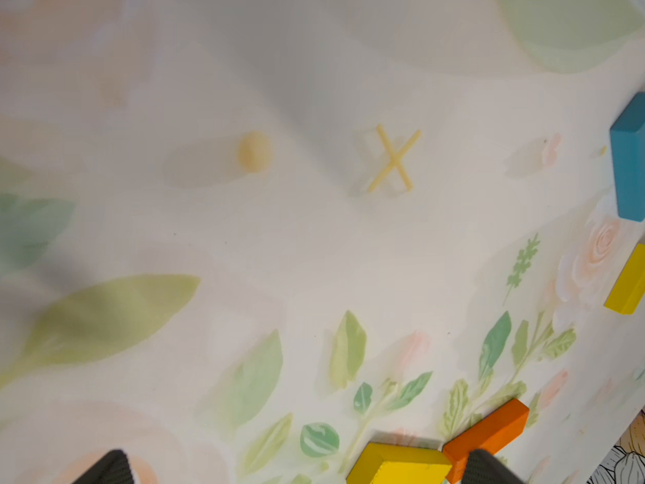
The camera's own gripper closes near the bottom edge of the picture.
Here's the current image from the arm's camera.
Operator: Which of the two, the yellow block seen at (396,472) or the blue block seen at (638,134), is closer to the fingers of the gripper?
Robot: the yellow block
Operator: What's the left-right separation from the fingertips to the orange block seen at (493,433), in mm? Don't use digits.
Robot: one hundred fifty-one millimetres right
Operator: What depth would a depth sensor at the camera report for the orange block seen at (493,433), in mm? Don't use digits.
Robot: two hundred seventy-four millimetres
